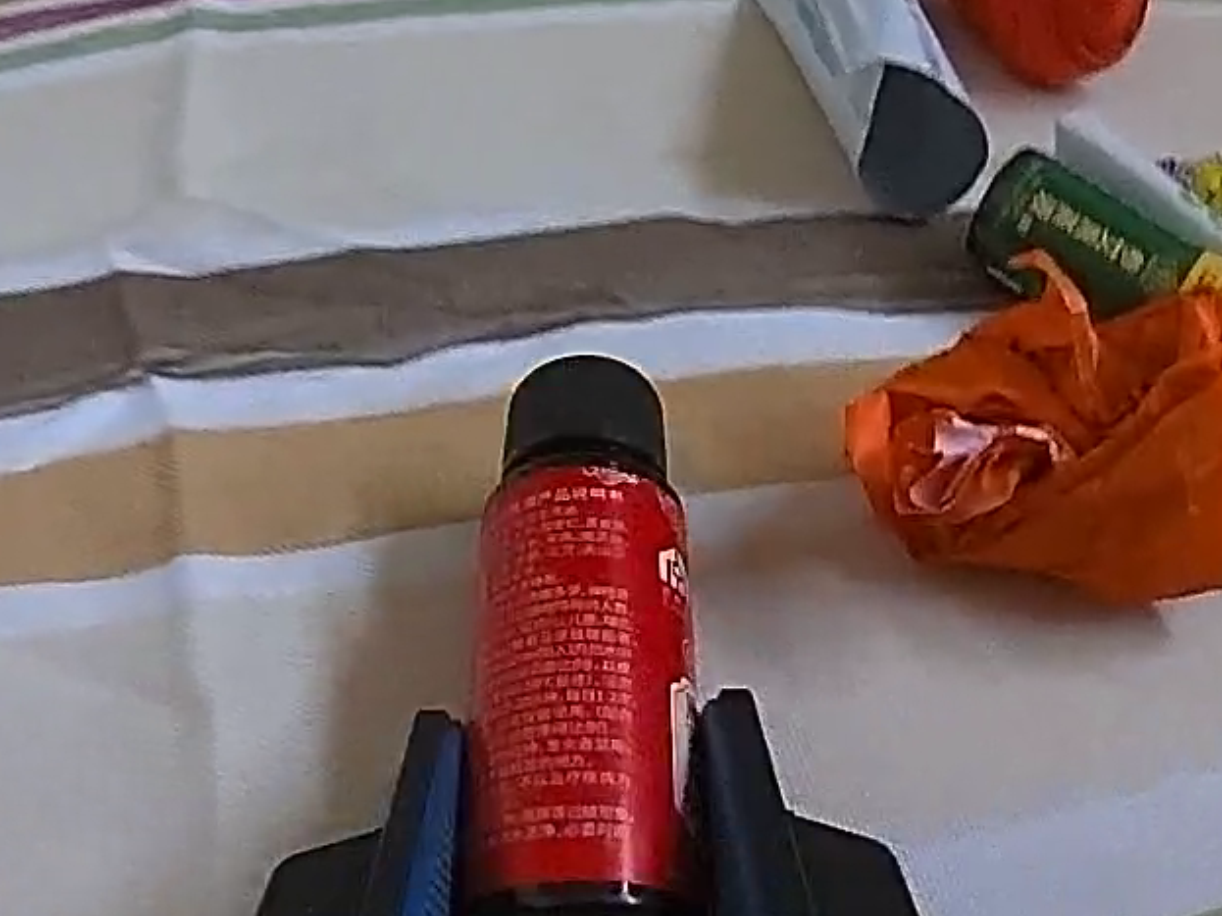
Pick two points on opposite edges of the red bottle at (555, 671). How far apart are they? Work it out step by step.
Actual span ≈ 2.3 cm
Edge pixels: (473, 671), (697, 671)
Span in the image = 697 - 473 = 224 px
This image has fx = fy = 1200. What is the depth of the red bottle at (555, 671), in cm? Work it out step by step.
Distance = focal length · actual span / span in the image = 1200 · 2.3 / 224 = 12.3 cm
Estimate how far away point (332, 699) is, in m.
0.143
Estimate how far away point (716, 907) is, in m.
0.099
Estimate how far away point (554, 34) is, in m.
0.261
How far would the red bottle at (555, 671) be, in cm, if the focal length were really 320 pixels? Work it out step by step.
Distance = focal length · actual span / span in the image = 320 · 2.3 / 224 = 3.3 cm
